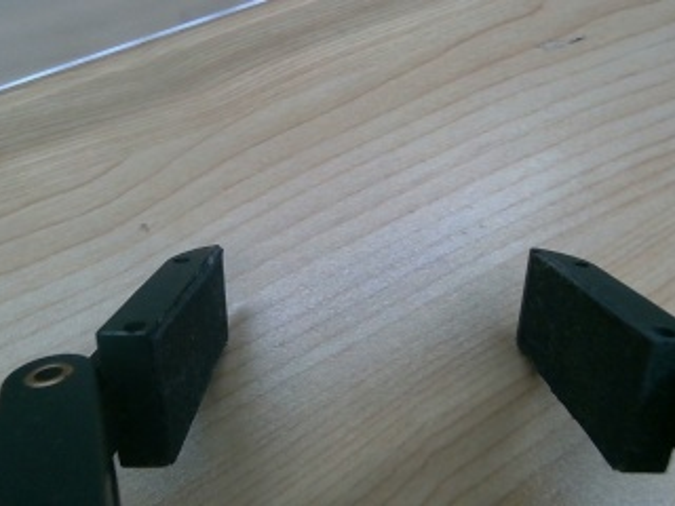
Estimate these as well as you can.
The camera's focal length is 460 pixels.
what depth is point <560, 28> at
No need to be exact. 164 millimeters
Given point <446, 466> and point <226, 85>, return the one farther from the camera. point <226, 85>
What's the distance between point <226, 85> and point <526, 460>? No need to be exact. 135 millimeters
Measure how far point <114, 363> and point <560, 28> are from each other. No need to be exact. 178 millimeters
I need to know which is nearer the camera, point <526, 460> or point <593, 372>. point <593, 372>
Say which is more distant from the camera: point <488, 294> or point <114, 363>. point <488, 294>
